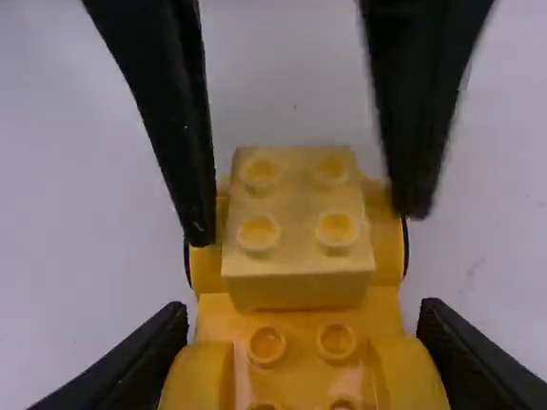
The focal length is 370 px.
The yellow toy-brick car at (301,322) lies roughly 0.6 cm from the fingertips.
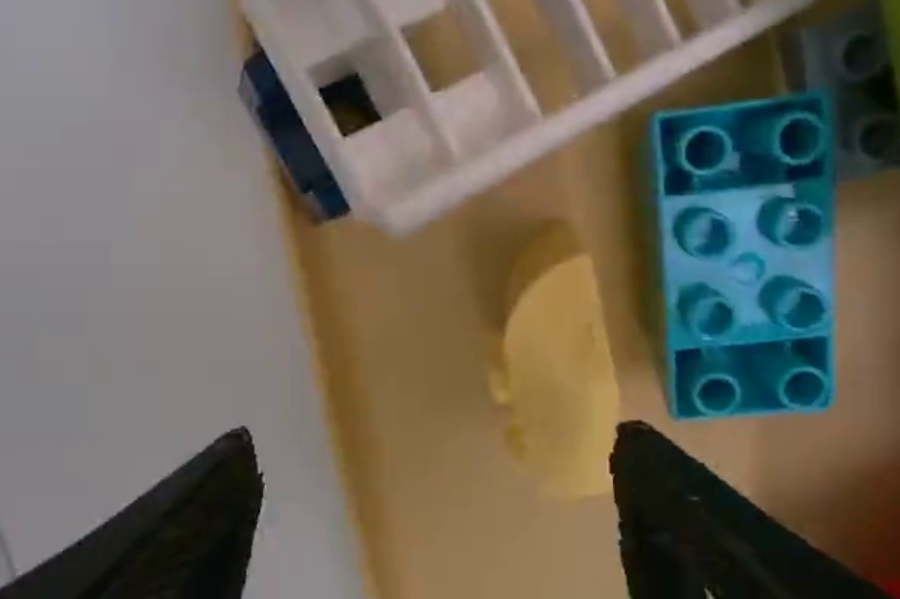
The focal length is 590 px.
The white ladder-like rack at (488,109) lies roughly 5.7 cm from the fingertips.
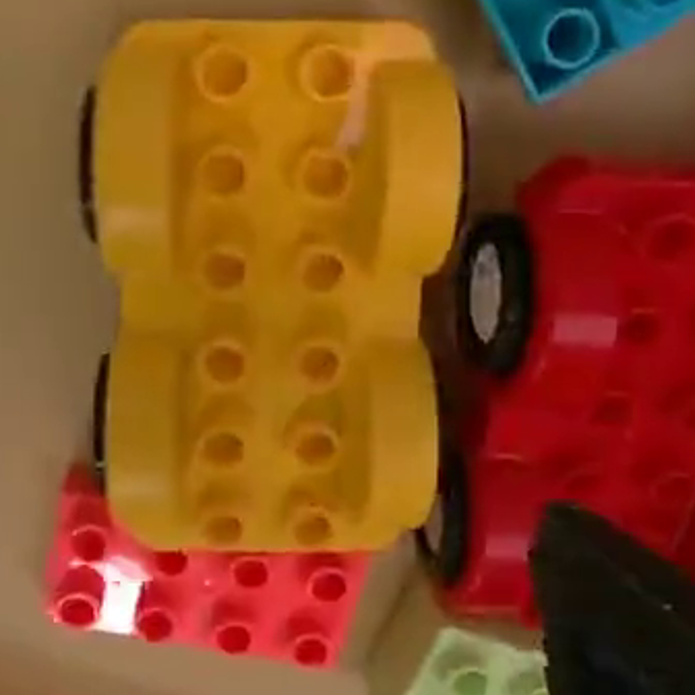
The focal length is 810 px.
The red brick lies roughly 8.1 cm from the fingertips.
